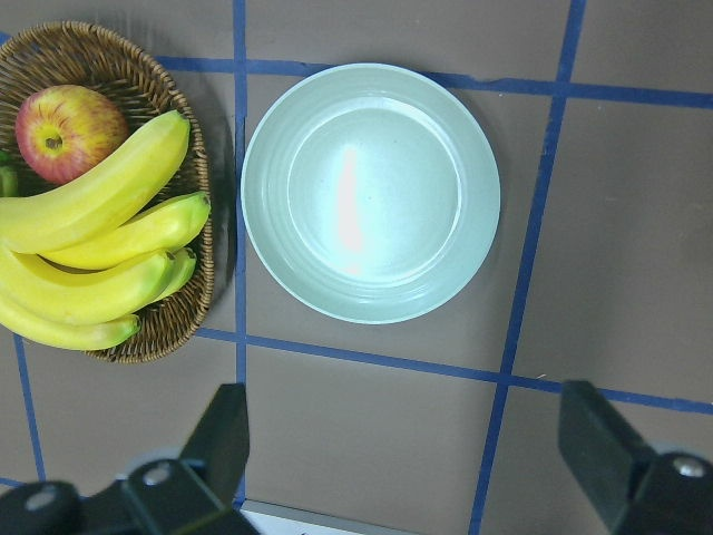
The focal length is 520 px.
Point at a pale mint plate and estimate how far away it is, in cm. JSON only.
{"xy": [370, 186], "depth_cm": 40.4}
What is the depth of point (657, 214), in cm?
38.1
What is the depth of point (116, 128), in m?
0.38
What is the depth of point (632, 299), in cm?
40.5
